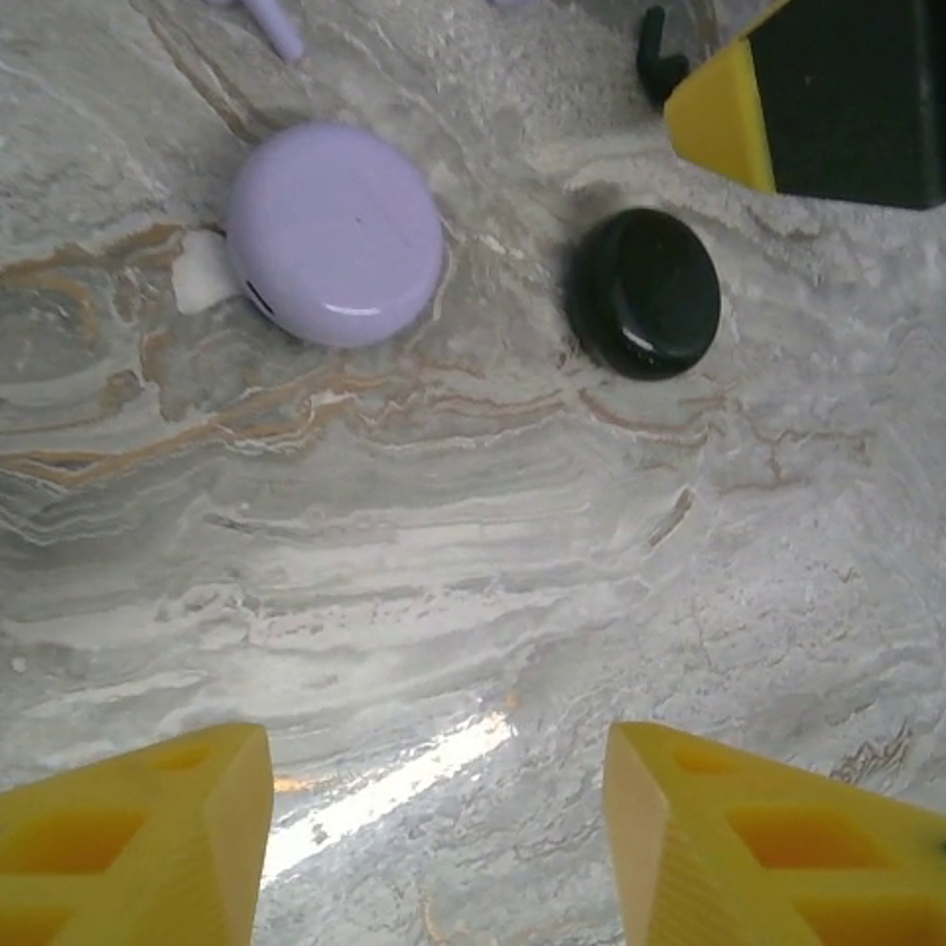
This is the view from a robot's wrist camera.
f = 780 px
object width the charging case at 334,225 (millimeters):
49
